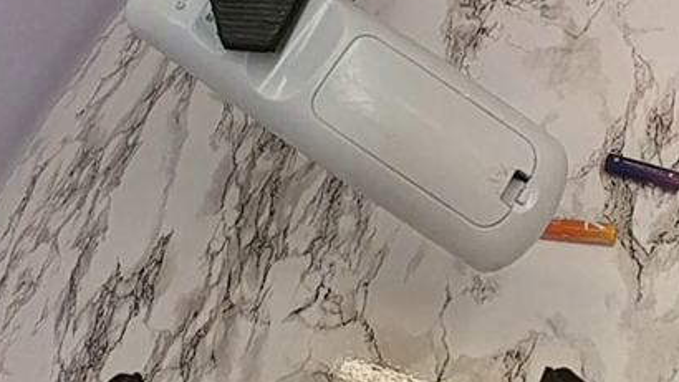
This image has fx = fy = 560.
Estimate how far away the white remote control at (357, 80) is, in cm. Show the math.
Physical size ≈ 4.2 cm
Edges: (307, 154), (392, 30)
Size in the image = √((392 - 307)² + (154 - 30)²) = 150 px
Depth = focal length × physical size / size in the image = 560 × 4.2 / 150 = 15.7 cm
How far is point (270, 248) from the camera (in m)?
0.350
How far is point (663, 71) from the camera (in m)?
0.291
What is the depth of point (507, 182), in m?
0.144
